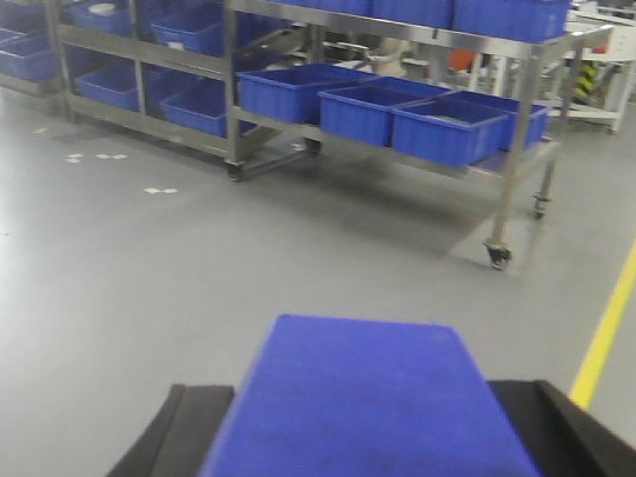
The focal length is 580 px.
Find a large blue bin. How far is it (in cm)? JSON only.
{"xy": [368, 448], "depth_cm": 7.8}
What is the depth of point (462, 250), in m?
2.475
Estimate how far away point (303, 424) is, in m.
0.082
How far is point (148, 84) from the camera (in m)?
3.248
